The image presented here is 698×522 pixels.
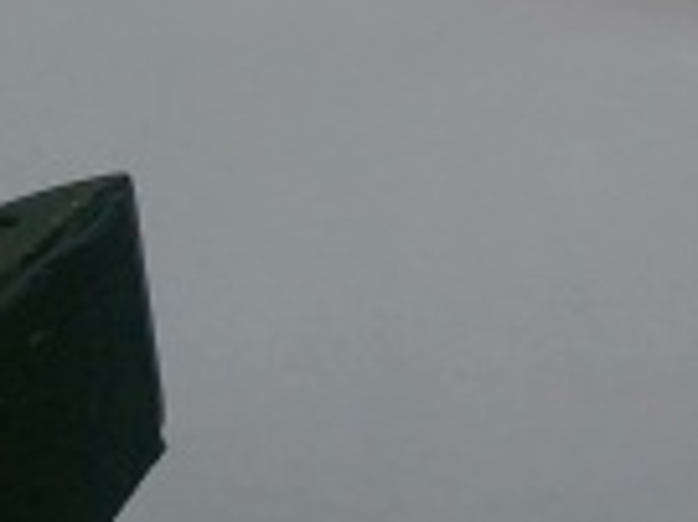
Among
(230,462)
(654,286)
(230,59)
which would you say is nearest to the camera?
(230,462)

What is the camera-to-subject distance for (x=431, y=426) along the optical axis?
18.6 cm

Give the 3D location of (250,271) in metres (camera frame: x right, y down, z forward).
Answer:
(-0.017, 0.002, 0.220)

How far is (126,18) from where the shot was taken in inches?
11.85

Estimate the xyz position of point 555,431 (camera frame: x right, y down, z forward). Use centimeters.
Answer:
(3.4, 2.8, 18.3)

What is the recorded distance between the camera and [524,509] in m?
0.172

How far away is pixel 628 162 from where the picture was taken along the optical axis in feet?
0.784

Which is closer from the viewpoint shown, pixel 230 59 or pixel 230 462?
pixel 230 462

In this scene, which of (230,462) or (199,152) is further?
(199,152)

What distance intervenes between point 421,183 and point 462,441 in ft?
0.235

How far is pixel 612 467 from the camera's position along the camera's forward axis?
0.176 m

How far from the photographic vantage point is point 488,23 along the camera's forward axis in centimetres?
29.2

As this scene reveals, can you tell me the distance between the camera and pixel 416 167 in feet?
0.796

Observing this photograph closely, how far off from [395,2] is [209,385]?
0.142 meters

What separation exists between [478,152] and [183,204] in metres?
0.062

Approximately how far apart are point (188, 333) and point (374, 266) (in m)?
0.036

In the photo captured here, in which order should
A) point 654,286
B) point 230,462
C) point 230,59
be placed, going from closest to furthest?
point 230,462 < point 654,286 < point 230,59

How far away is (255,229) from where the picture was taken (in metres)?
0.229

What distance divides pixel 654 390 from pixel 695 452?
0.58 inches

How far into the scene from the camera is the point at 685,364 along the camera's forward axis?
0.192 meters

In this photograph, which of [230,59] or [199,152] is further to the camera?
[230,59]

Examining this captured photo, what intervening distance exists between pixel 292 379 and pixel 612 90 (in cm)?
11.5

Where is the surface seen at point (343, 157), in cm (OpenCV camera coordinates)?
(0.0, -2.2, 24.8)
